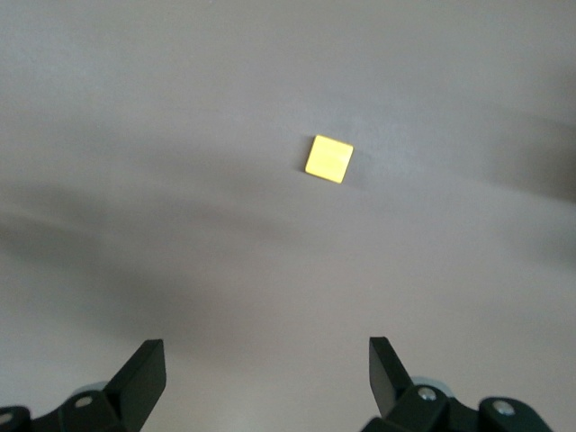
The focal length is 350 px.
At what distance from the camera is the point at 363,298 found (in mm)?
525

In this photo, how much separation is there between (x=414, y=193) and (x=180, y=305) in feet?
1.273

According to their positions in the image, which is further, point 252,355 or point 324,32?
point 252,355

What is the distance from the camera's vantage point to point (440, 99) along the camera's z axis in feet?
1.537

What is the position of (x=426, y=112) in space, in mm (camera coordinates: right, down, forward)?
(185, -144, 472)

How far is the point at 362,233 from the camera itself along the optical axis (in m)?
0.507

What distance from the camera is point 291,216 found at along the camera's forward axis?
506 mm

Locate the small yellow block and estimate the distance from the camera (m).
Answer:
(328, 158), 0.443 m

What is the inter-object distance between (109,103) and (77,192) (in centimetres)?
13.8

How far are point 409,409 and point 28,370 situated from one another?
69.0 cm

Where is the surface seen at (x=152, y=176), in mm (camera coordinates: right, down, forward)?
(-199, -59, 502)

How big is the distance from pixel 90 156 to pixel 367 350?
0.507m

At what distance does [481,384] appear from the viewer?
54.5cm

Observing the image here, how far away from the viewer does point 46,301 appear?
54.4 centimetres

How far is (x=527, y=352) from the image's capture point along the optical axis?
1.744 ft

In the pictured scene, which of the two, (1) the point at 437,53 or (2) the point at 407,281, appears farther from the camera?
(2) the point at 407,281

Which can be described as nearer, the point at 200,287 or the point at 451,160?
the point at 451,160

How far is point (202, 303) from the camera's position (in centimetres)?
53.6
